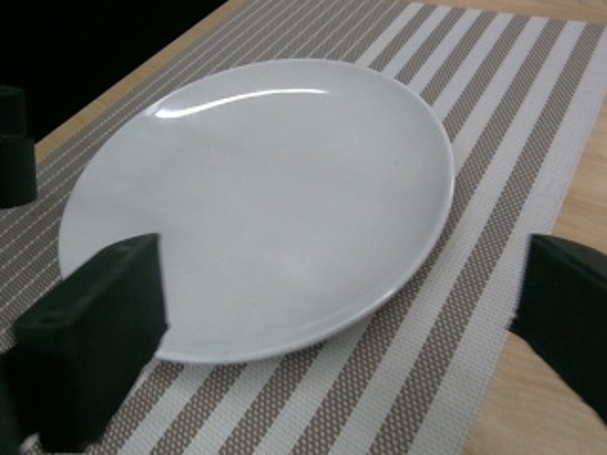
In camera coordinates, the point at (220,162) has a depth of 242 millimetres.
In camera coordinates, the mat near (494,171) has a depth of 205 millimetres.
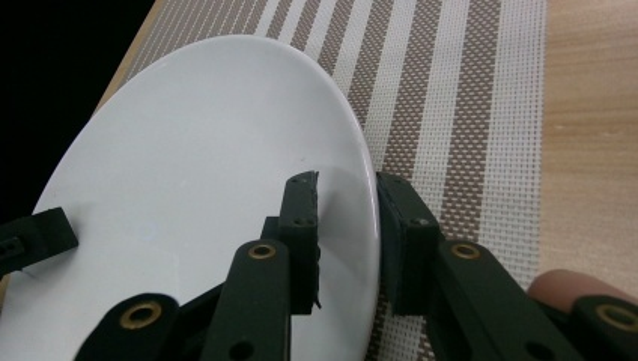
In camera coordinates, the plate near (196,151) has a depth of 168 millimetres.
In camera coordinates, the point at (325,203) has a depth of 99 millimetres.
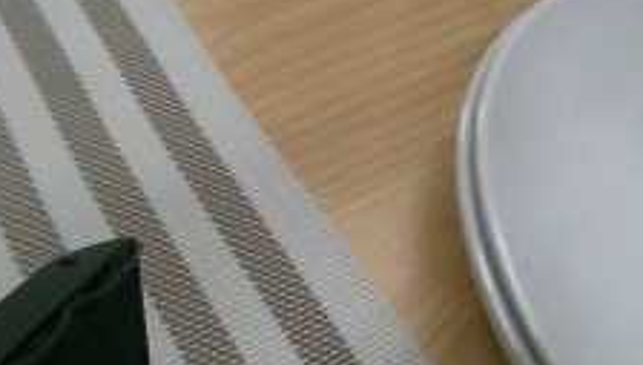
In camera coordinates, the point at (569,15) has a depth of 190 millimetres.
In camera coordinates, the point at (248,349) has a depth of 143 millimetres.
